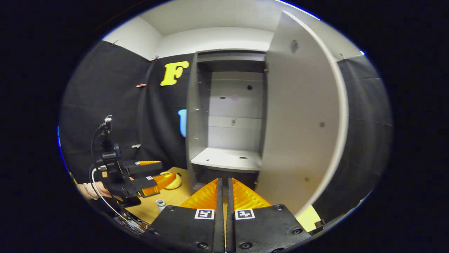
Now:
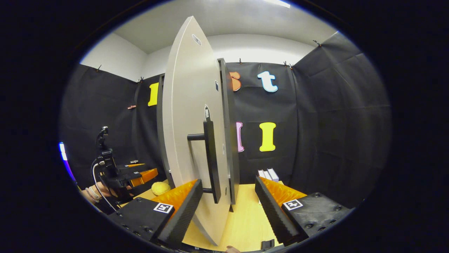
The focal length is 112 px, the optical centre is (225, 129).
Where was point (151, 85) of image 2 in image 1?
[166, 65]
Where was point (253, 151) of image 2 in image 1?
hidden
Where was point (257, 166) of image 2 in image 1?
hidden
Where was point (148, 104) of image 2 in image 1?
[161, 83]
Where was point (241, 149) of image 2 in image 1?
hidden
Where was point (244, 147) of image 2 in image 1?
hidden
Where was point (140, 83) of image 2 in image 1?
[153, 61]
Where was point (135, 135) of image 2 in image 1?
[141, 116]
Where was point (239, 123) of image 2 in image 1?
hidden
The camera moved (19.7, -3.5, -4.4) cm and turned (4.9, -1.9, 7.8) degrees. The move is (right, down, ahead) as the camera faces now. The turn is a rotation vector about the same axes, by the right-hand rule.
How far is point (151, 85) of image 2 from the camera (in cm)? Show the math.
In image 1: (166, 65)
Lens distortion: too large to triangulate
Depth by eye ≈ 110.9 cm
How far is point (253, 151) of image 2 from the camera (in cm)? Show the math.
In image 1: hidden, so can't triangulate
Depth by eye ≈ 102.0 cm
